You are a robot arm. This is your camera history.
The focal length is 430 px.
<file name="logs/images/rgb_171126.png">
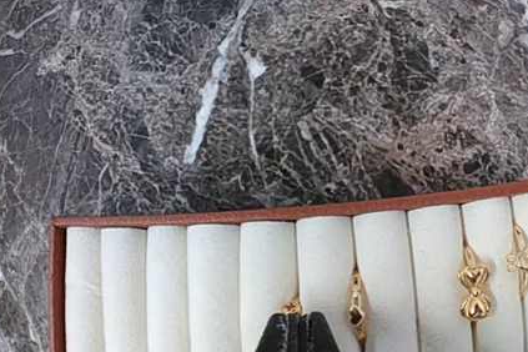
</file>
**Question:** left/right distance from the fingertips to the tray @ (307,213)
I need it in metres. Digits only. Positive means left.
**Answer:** -0.003

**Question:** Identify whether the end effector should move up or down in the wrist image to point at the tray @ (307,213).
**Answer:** up

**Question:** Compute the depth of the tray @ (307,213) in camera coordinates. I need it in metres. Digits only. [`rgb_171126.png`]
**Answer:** 0.108

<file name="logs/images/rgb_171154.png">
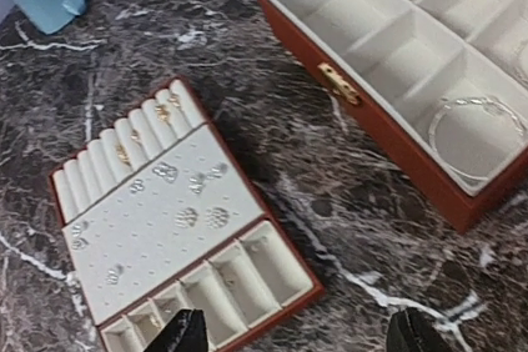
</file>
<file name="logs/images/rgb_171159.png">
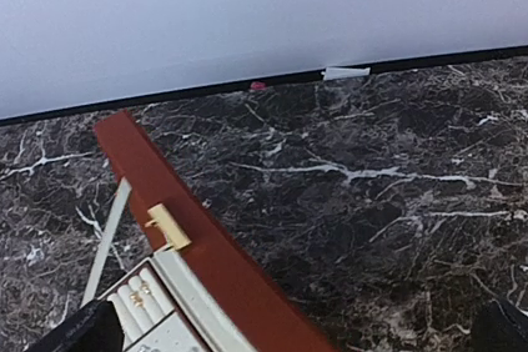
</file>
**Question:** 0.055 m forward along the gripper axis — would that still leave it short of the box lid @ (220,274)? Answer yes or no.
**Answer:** Yes

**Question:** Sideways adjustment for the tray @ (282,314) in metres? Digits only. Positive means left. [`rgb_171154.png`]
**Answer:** +0.008

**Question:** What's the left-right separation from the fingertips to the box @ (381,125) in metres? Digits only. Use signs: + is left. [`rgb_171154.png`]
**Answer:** -0.051

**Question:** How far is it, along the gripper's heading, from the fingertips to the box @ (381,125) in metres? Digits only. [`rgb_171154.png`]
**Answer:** 0.168

